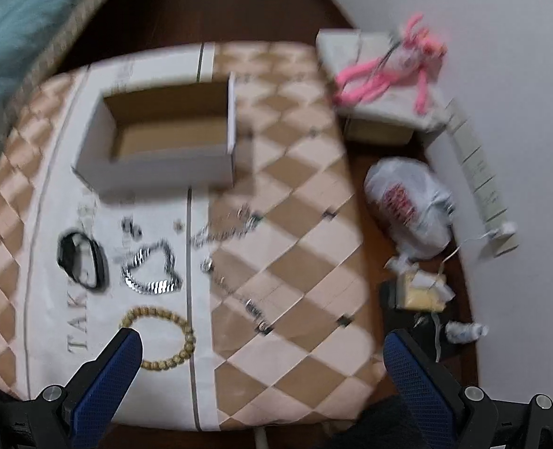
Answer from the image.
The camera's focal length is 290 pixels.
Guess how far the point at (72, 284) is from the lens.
About 0.275 m
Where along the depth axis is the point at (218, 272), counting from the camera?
About 0.299 m
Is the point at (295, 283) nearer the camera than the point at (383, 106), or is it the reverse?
The point at (295, 283)
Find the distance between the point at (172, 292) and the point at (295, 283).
About 0.130 m
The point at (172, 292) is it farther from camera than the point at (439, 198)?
No
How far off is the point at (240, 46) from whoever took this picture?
About 0.450 m
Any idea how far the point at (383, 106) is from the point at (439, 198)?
About 0.309 m
